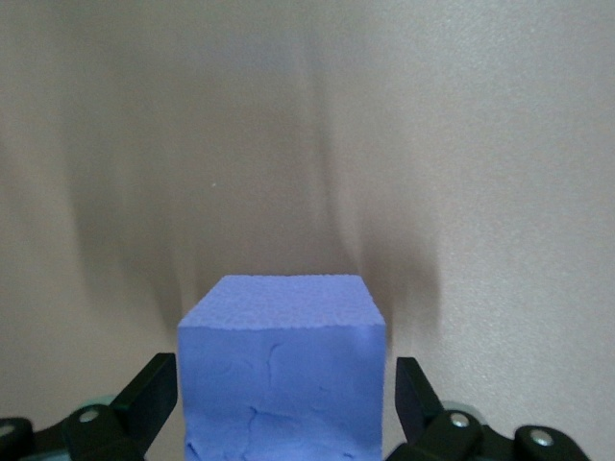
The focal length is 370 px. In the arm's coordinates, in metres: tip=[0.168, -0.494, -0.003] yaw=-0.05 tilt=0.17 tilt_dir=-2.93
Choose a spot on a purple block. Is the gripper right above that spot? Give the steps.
Purple block: at (281, 369)
Spot straight below the gripper: (291, 366)
Offset right in the picture ≈ 0.012 m (measured in the arm's xy plane; from this camera angle, the point appears left of the landing spot)
Offset up in the picture ≈ 0.033 m
Picture right, in the arm's axes = (cos(yaw), sin(yaw)) = (cos(-0.05), sin(-0.05)) = (0.999, -0.050)
Picture up, in the arm's axes = (-sin(yaw), cos(yaw)) = (0.050, 0.999)
Move = offset right × picture right + offset up × picture up = 0.012 × (0.999, -0.050) + 0.033 × (0.050, 0.999) = (0.014, 0.032) m
Goal = tip + move = (0.168, -0.494) + (0.014, 0.032) = (0.182, -0.462) m
Length of the move = √(0.014² + 0.032²) = 0.035 m
Lined up (within 0.02 m)? 0.035 ≥ 0.02, so no
